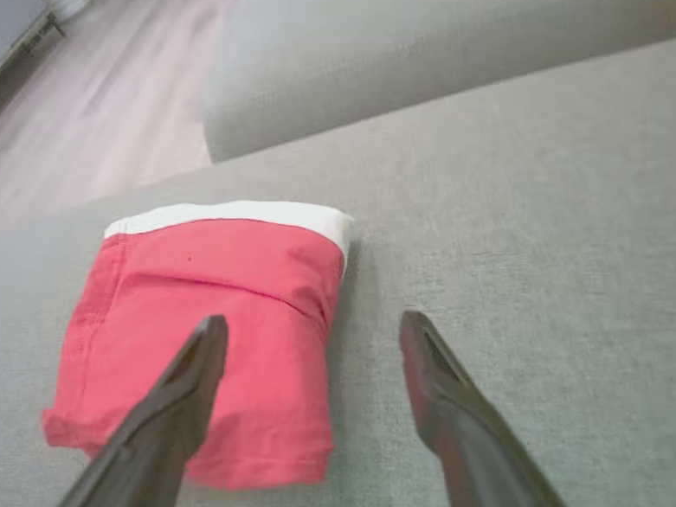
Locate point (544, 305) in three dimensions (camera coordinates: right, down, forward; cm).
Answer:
(9.2, 2.4, 19.7)

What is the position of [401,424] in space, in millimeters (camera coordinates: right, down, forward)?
(28, 75, 182)

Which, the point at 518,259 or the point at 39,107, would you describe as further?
the point at 39,107

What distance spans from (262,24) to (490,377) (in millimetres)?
560

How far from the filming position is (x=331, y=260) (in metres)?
0.209

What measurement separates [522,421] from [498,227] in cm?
10.1

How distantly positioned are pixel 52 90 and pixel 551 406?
2527mm

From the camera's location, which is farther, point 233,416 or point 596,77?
point 596,77

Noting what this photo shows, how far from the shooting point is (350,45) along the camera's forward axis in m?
0.502

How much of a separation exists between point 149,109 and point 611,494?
1.618 meters

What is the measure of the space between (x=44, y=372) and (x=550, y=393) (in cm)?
31.2

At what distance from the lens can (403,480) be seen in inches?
6.64

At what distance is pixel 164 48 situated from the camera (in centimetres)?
179.4

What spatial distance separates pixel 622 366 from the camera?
172mm

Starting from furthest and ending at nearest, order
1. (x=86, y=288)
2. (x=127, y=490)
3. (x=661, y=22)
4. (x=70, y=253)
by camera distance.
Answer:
(x=661, y=22), (x=70, y=253), (x=86, y=288), (x=127, y=490)

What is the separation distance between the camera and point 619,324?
0.182m

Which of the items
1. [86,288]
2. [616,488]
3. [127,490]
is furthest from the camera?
[86,288]

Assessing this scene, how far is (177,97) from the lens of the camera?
1440mm

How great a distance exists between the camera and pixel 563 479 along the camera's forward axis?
15.4 cm

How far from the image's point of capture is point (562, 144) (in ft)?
0.842

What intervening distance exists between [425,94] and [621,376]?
390 millimetres

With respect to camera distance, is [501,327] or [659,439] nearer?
[659,439]

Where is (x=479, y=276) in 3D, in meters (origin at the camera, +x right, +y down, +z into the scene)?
(0.070, 0.012, 0.216)
